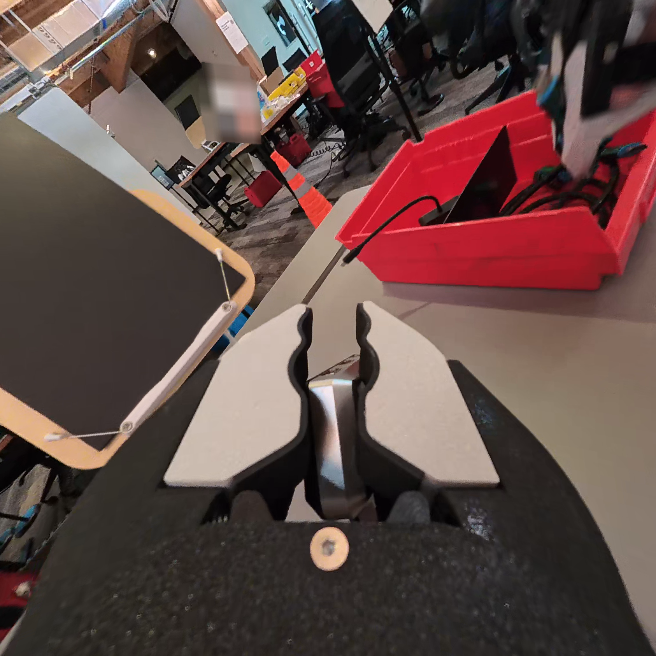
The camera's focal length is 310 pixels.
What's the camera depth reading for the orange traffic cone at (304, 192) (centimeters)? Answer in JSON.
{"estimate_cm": 195.7}
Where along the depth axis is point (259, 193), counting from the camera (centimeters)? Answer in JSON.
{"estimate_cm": 428.2}
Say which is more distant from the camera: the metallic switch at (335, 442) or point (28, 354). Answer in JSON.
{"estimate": "point (28, 354)"}
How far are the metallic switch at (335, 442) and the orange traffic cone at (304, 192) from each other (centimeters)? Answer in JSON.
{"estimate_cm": 207.1}
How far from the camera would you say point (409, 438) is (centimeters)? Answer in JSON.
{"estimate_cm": 7.0}
